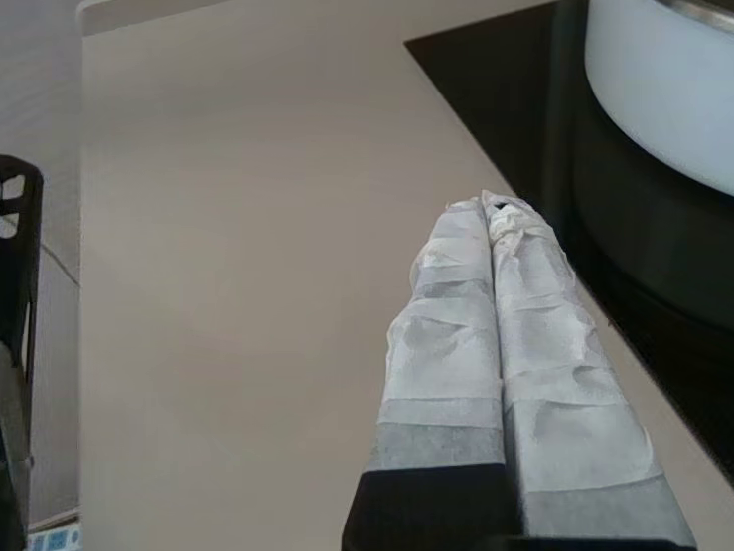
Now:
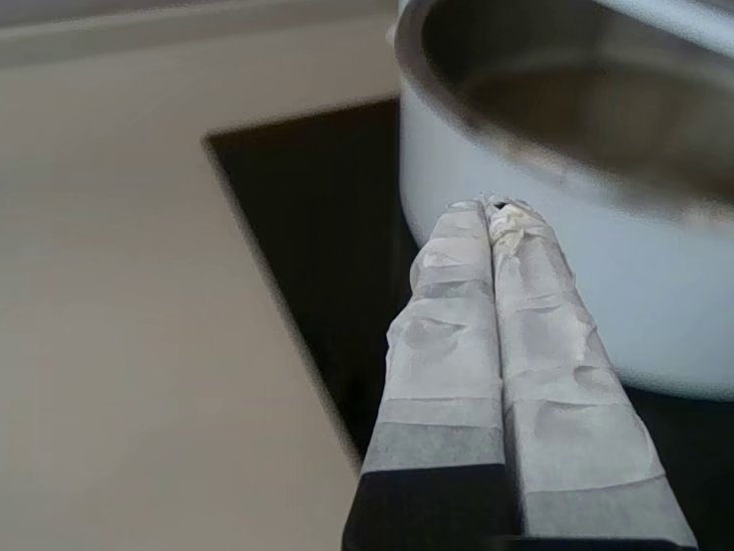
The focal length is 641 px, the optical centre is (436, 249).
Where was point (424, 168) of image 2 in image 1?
[617, 47]
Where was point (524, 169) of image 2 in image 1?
[717, 27]
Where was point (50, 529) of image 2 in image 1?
[360, 314]
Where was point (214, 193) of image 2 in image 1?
[423, 87]
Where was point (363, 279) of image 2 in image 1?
[560, 148]
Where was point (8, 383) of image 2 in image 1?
[304, 225]
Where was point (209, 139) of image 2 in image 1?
[408, 43]
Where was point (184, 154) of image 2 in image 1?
[392, 58]
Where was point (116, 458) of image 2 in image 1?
[395, 271]
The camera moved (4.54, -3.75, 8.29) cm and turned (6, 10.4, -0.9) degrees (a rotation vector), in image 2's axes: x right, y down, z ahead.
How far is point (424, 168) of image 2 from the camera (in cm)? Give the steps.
Match in image 1: (617, 47)
Lens distortion: small
Without the rotation = (617, 47) rotated by (-6, -10.4, 0.9) degrees = (496, 126)
Parallax in x = 496 - 424 = 72 px
Pixels from centre = 496 - 436 = 60 px
Depth = (focal length * move right - pixels from centre * move ahead) / parallax = (641 * 4.54 - 60 * 8.29) / 72 = (2910.14 - 497.4) / 72 = 2412.74 / 72 = 33.5 cm
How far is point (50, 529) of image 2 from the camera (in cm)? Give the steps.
Match in image 1: (360, 314)
Lens distortion: small
Without the rotation = (360, 314) rotated by (-6, -10.4, 0.9) degrees = (234, 385)
Parallax in x = 234 - 50 = 184 px
Pixels from centre = 234 - 436 = -202 px
Depth = (focal length * move right - pixels from centre * move ahead) / parallax = (641 * 4.54 - (-202) * 8.29) / 184 = (2910.14 - (-1674.58)) / 184 = 4584.72 / 184 = 24.9 cm
